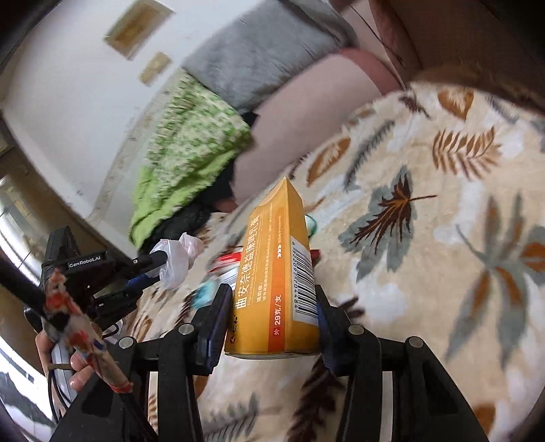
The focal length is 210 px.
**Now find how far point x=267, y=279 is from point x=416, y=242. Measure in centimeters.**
18.4

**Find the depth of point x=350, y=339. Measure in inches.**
2.7

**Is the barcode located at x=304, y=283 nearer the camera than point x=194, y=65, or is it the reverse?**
barcode located at x=304, y=283

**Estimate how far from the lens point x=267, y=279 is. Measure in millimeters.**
99

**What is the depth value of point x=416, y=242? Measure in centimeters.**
18.6

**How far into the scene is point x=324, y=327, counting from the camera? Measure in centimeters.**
8.0

